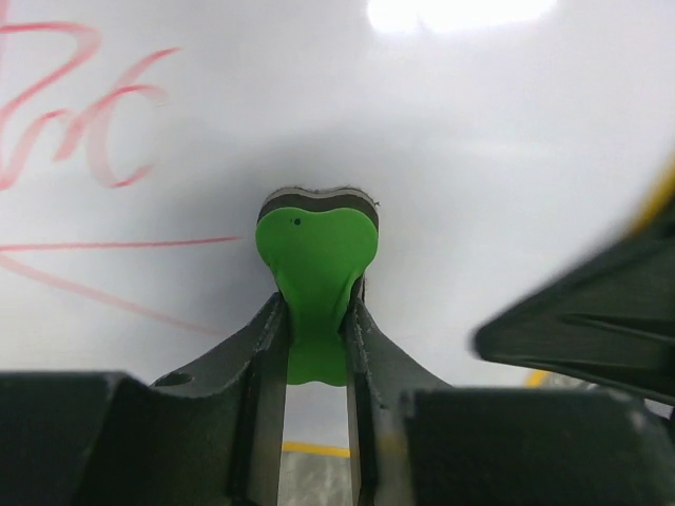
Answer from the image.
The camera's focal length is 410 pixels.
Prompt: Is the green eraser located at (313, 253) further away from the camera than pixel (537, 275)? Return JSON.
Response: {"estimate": false}

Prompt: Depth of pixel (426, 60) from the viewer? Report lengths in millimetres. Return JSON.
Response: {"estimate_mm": 116}

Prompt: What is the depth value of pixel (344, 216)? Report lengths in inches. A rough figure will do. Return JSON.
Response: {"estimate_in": 5}

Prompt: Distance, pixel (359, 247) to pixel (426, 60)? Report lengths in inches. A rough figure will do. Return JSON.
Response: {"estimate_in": 2}

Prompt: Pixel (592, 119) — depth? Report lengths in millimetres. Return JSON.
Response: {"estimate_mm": 122}

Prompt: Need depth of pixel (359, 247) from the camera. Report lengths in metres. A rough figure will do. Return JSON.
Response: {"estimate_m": 0.12}

